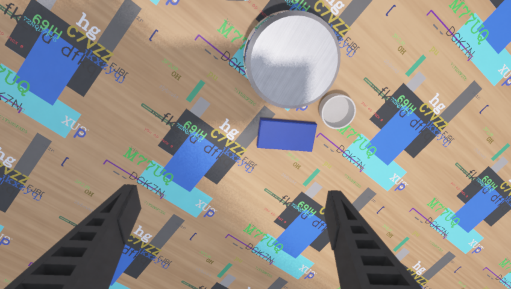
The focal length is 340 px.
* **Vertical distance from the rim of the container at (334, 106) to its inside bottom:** 1.3 cm
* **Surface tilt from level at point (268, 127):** 0 deg
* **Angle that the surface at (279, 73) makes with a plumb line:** 90 deg
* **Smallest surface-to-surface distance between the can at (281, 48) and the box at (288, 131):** 1.9 cm
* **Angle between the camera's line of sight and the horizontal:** 68 deg
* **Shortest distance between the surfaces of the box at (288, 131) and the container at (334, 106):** 0.7 cm
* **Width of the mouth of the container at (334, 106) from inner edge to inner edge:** 3.2 cm
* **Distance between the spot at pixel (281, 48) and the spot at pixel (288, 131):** 9.0 cm
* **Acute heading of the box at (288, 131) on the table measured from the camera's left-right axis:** 7 deg
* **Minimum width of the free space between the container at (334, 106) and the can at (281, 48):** 1.2 cm
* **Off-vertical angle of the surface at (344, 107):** 89 deg
